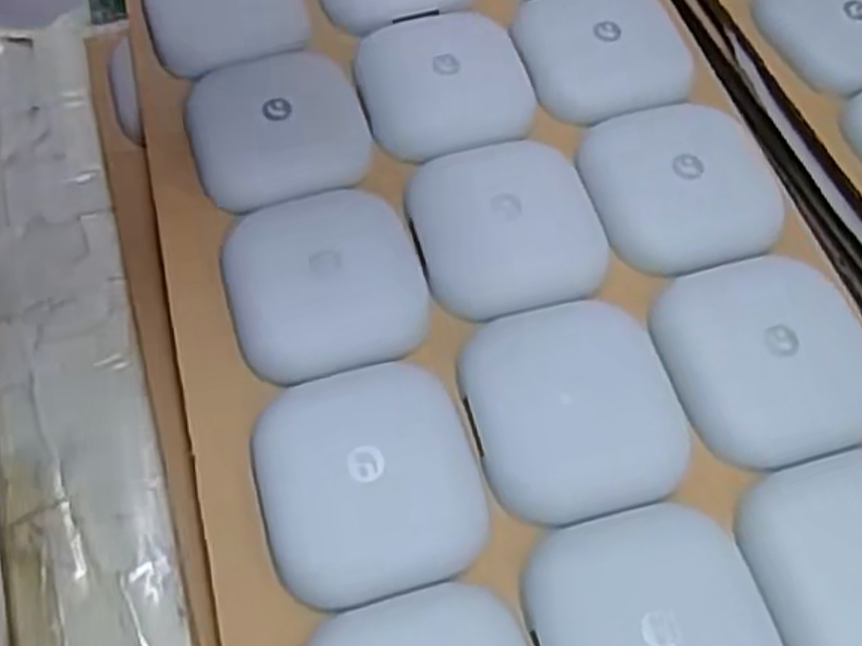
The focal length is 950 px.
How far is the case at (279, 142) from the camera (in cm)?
35.6
